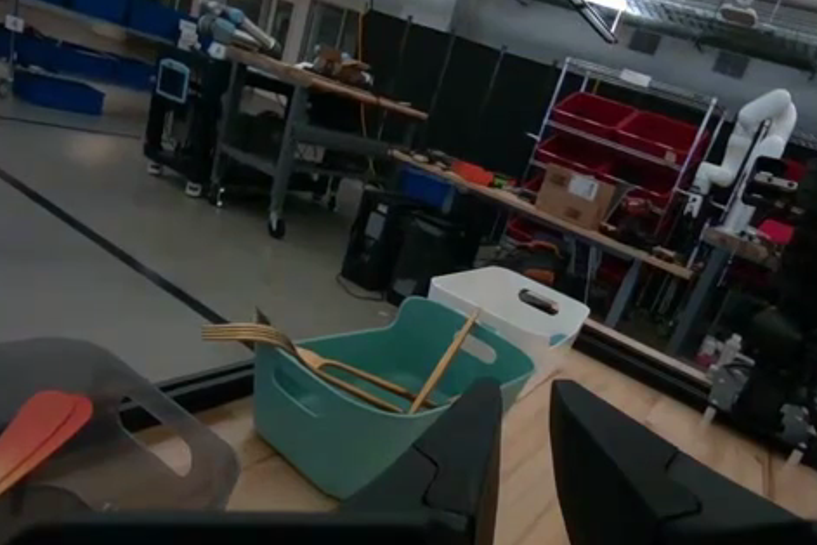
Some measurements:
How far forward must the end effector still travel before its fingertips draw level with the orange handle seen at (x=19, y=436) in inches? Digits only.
4.8
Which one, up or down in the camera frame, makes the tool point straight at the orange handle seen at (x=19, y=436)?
down
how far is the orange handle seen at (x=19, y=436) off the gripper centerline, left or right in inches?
left: 8.8
